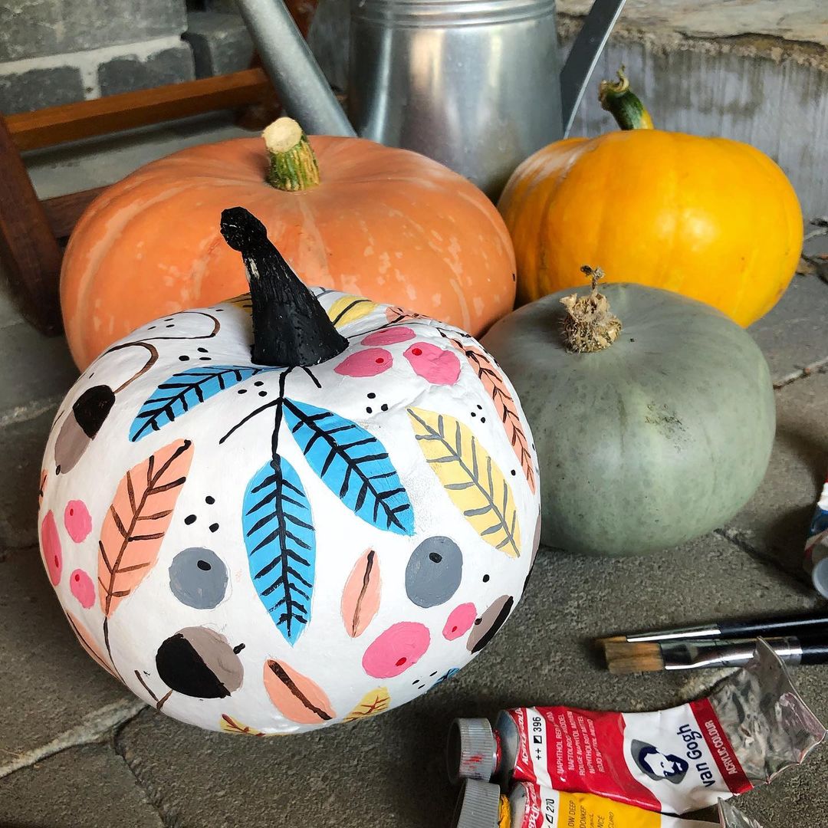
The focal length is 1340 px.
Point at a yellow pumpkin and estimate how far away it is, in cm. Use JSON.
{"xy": [654, 214], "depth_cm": 87.8}
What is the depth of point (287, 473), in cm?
56.0
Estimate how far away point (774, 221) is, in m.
0.906
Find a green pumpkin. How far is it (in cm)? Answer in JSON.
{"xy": [639, 418], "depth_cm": 70.0}
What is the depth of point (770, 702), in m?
0.616
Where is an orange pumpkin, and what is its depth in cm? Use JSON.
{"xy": [309, 225], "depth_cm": 79.6}
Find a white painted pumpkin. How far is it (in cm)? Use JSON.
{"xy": [287, 509], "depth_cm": 55.6}
